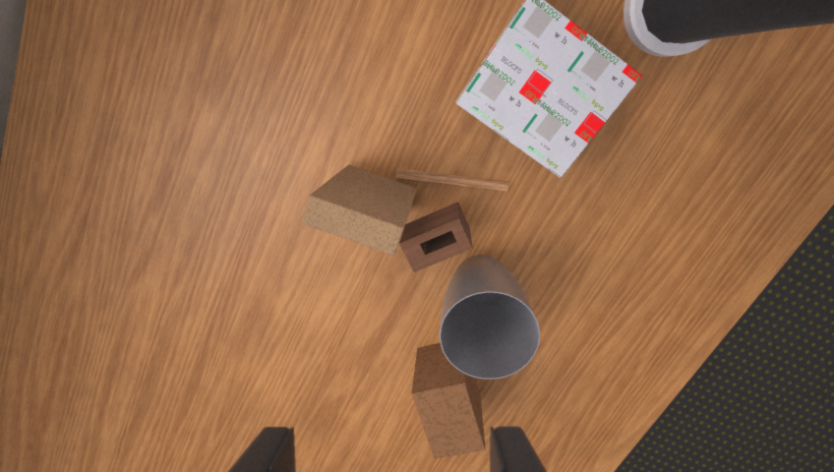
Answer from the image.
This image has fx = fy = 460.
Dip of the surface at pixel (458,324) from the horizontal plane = 83 degrees
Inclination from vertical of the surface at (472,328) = 8 degrees
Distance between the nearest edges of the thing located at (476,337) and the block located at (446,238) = 20mm
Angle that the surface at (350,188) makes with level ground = 90 degrees
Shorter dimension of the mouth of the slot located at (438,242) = 13mm
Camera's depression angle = 71 degrees
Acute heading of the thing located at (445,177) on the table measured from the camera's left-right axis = 6 degrees
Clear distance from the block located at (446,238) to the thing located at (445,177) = 20mm
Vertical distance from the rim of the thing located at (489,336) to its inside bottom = 128mm
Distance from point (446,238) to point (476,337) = 111mm
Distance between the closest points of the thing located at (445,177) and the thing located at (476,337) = 75mm
